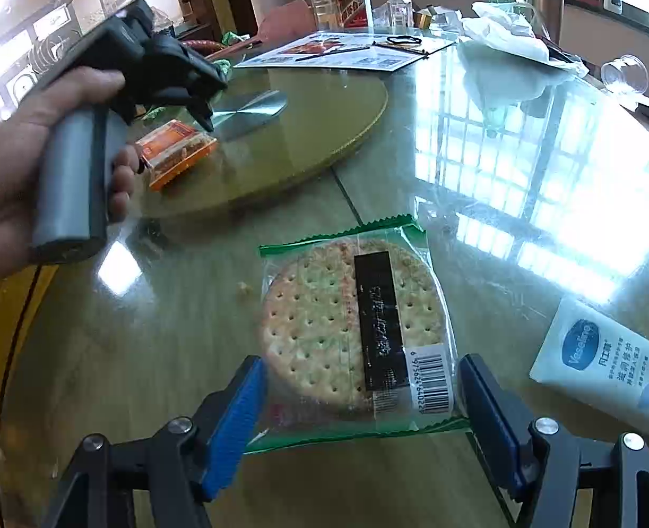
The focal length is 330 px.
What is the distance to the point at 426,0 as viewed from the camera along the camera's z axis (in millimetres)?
553

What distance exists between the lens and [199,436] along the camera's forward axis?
71 millimetres

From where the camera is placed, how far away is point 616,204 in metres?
0.170

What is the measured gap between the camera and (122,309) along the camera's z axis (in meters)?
0.214

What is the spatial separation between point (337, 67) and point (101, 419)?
44.3 cm

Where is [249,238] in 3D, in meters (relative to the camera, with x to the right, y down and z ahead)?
(-0.053, -0.018, 0.227)

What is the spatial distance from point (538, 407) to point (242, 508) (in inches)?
5.76

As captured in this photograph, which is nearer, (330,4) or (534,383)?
(534,383)

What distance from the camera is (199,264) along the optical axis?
0.730ft

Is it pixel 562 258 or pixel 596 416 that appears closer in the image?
pixel 596 416

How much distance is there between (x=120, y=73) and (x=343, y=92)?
23.8 cm

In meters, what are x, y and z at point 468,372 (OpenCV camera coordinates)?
(0.046, 0.035, 0.094)

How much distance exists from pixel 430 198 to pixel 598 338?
0.462ft

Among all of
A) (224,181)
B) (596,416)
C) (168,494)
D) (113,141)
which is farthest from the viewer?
(224,181)

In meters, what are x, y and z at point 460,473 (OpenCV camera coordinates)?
(0.056, 0.089, 0.110)

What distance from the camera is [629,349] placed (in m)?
0.106

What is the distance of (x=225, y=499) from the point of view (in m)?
0.123

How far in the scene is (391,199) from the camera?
0.724 feet

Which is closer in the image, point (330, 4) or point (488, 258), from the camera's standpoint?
point (488, 258)

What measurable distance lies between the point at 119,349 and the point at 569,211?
0.328 metres

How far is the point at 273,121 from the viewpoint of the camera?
11.75 inches

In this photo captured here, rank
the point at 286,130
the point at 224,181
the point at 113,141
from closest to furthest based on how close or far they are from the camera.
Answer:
the point at 113,141 → the point at 224,181 → the point at 286,130

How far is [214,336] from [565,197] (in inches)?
10.10
